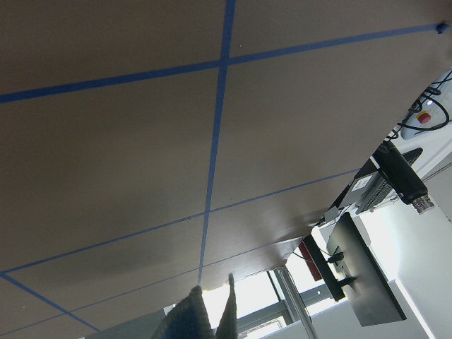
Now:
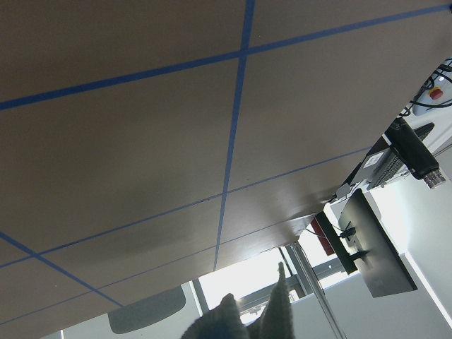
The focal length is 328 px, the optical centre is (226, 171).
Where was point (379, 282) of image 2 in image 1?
[368, 311]
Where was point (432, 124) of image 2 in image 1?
[421, 149]
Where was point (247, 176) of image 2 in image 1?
[231, 194]
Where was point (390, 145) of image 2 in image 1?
[378, 168]
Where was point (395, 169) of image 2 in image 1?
[384, 193]
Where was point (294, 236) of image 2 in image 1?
[281, 260]
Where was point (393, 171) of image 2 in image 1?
[382, 196]
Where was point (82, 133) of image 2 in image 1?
[48, 140]
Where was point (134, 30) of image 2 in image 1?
[104, 31]
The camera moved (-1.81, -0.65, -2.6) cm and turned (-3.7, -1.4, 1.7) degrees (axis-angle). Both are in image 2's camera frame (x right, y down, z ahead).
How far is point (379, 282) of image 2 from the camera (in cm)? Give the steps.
Match in image 1: (368, 311)
Lens distortion: small
Without the rotation = (368, 311) rotated by (3.7, 1.4, -1.7) degrees = (378, 284)
Parallax in y = 284 − 282 = 2 px, too small to triangulate
Estimated depth ≈ 111.3 cm
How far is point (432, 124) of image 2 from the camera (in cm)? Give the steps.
Match in image 1: (421, 149)
Lens distortion: small
Without the rotation = (421, 149) rotated by (3.7, 1.4, -1.7) degrees = (432, 121)
Parallax in y = 121 − 124 = -3 px, too small to triangulate
Estimated depth ≈ 115.1 cm
